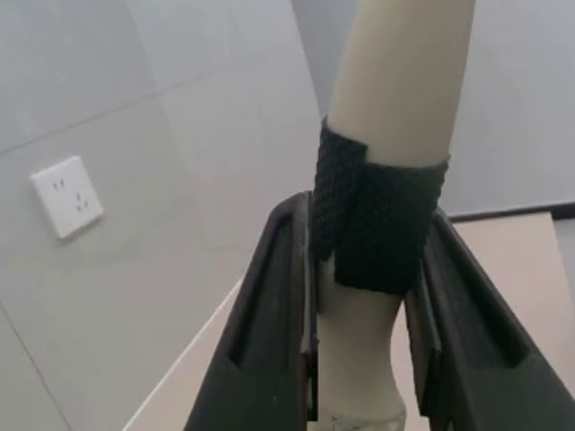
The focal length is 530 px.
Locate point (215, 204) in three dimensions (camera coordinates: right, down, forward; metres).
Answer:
(-0.143, -0.022, 1.077)

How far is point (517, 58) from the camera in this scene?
88.11 inches

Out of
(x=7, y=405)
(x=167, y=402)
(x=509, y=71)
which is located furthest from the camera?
(x=509, y=71)

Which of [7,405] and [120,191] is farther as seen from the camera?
[120,191]

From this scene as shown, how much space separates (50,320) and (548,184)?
2360 mm

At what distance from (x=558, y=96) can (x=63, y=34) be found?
2.167m

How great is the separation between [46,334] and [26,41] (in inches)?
14.31

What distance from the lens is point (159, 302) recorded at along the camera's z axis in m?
0.866

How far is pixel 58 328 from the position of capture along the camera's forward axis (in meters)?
0.667

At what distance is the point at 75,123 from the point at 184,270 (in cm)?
32.2

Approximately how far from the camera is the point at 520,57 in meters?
2.234

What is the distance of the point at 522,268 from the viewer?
85.2 centimetres

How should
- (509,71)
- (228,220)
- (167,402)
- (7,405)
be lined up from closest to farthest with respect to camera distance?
1. (7,405)
2. (167,402)
3. (228,220)
4. (509,71)

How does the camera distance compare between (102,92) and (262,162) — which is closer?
(102,92)

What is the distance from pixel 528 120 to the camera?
2334 millimetres

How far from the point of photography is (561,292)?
0.763 meters

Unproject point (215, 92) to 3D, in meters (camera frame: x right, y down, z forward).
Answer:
(-0.150, -0.258, 1.133)

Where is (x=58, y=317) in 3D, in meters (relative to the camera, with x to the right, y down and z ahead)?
(-0.284, 0.127, 0.670)

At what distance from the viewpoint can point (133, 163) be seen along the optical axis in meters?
0.853

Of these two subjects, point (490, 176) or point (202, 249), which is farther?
point (490, 176)

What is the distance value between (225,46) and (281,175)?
1.186ft

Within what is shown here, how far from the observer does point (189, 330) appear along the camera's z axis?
933 millimetres

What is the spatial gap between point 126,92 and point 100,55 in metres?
0.068
